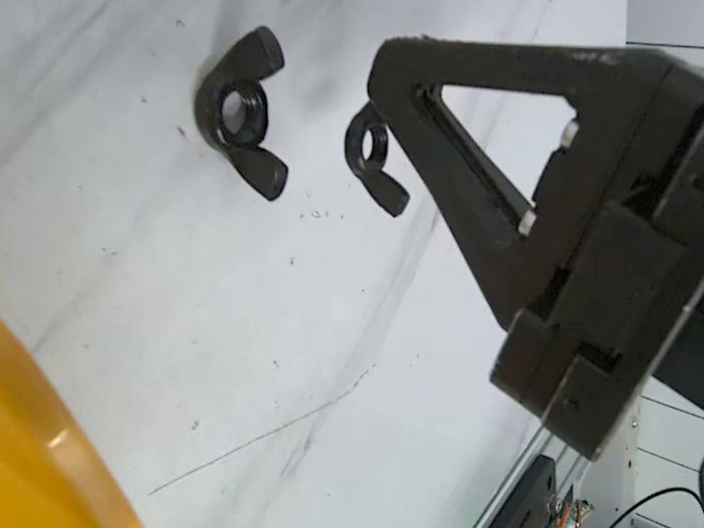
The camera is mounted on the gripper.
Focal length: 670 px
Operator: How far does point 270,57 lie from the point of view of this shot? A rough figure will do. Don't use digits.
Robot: One hundred seventy-eight millimetres.
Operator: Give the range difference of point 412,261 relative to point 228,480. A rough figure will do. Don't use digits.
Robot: Fifty-nine millimetres.
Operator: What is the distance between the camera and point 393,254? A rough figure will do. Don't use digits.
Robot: Two hundred sixty-seven millimetres.
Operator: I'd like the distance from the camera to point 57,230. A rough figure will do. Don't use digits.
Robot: One hundred sixty-one millimetres.
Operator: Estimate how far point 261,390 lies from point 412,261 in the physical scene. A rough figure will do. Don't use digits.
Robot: Eighty-eight millimetres.
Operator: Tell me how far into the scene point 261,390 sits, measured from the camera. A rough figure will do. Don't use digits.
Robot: Two hundred twenty-four millimetres.
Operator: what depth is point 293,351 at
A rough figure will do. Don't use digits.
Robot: Two hundred thirty-two millimetres.
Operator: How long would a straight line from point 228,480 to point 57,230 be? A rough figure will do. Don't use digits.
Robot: Ninety-seven millimetres.
